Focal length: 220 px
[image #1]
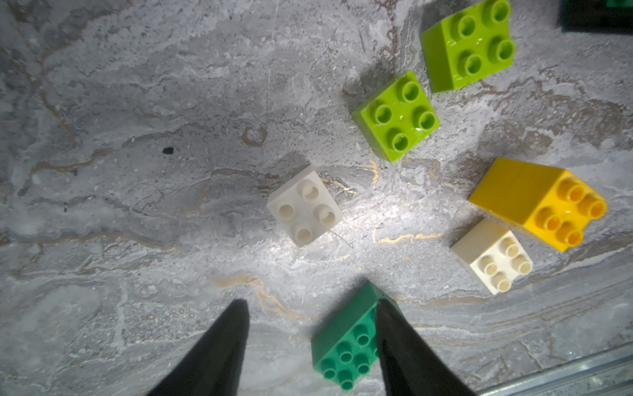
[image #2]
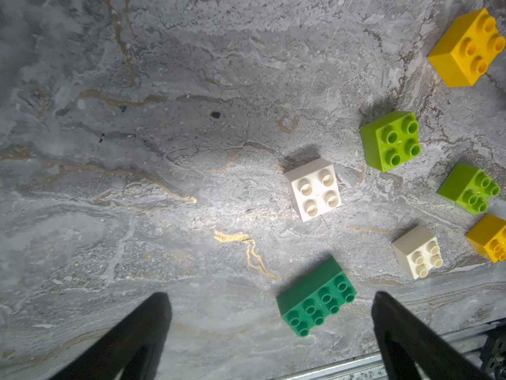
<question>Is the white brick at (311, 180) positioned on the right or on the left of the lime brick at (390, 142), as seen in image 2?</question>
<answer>left</answer>
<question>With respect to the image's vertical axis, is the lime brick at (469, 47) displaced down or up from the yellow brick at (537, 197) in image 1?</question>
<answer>up</answer>
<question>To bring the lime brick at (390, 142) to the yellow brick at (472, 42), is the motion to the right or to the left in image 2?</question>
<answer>right</answer>
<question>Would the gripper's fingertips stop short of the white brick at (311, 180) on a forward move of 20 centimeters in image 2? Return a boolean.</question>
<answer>false</answer>
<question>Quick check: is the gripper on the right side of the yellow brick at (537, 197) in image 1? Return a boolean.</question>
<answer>false</answer>
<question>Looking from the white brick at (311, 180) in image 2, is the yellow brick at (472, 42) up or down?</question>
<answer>up</answer>
